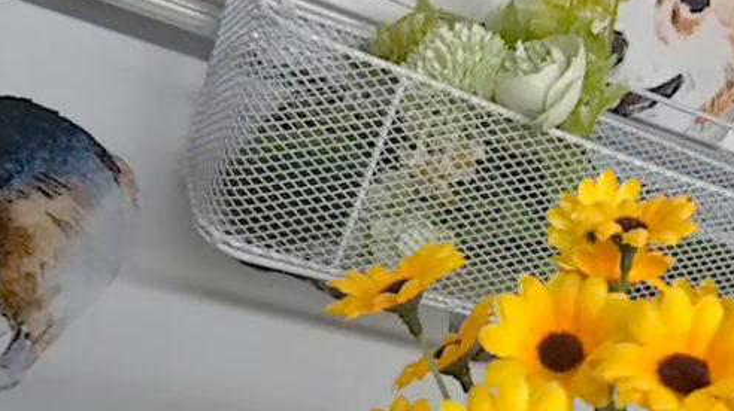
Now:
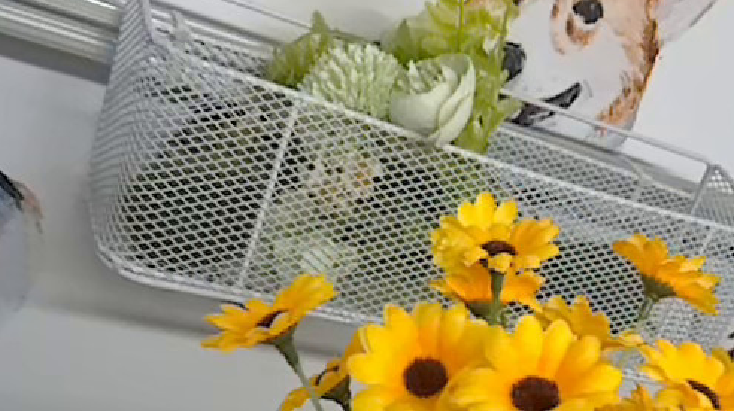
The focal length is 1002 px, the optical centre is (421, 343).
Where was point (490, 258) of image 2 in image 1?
[623, 233]
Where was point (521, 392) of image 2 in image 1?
[668, 369]
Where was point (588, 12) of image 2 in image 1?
[694, 1]
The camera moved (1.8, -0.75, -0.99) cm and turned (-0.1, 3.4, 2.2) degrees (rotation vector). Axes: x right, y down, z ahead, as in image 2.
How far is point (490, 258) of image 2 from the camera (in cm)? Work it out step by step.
In image 1: (623, 233)
Lens distortion: small
With the camera's turn undone = (623, 233) rotated by (0.1, -3.4, -2.2) degrees = (557, 226)
Disparity in x = 557 - 490 = 67 px
Pixels from centre = 557 - 421 = 136 px
Depth = (focal length · move right - pixels from centre · move ahead) / disparity = (1002 · 1.8 - 136 · (-0.99)) / 67 = (1803.6 - (-134.64)) / 67 = 1938.24 / 67 = 28.9 cm
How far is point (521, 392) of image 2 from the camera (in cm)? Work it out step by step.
In image 1: (668, 369)
Lens distortion: small
With the camera's turn undone = (668, 369) rotated by (0.1, -3.4, -2.2) degrees = (607, 359)
Disparity in x = 607 - 521 = 86 px
Pixels from centre = 607 - 421 = 186 px
Depth = (focal length · move right - pixels from centre · move ahead) / disparity = (1002 · 1.8 - 186 · (-0.99)) / 86 = (1803.6 - (-184.14)) / 86 = 1987.74 / 86 = 23.1 cm
